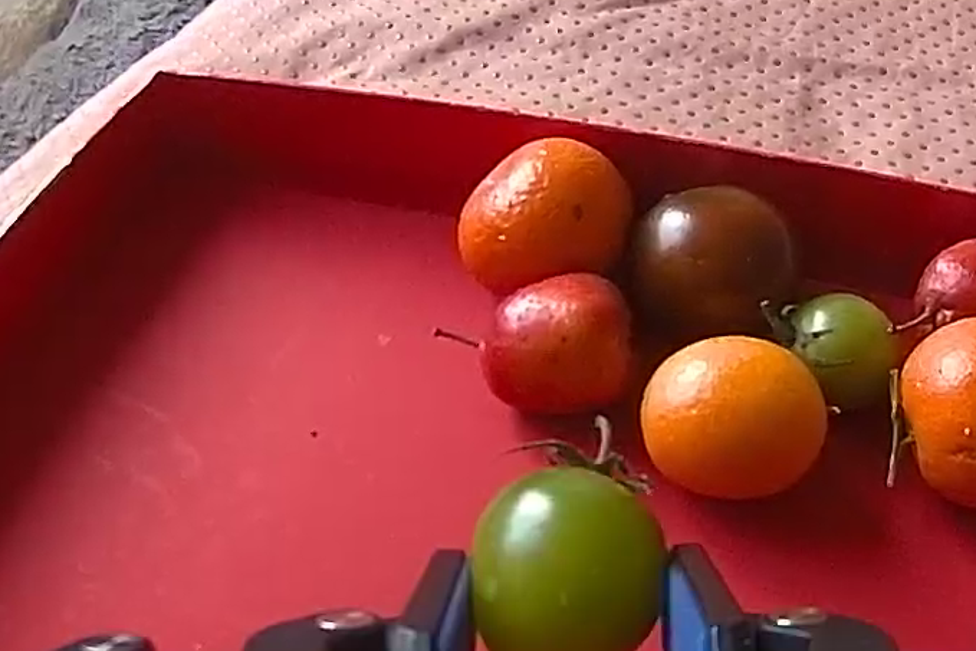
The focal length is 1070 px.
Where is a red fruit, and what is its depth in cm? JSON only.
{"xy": [555, 354], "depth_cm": 21.4}
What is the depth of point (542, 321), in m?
0.215
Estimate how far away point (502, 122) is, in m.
0.255
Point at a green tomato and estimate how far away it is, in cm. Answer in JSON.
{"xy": [562, 548], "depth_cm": 13.6}
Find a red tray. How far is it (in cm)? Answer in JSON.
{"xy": [187, 411], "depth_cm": 22.8}
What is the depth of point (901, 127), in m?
0.307
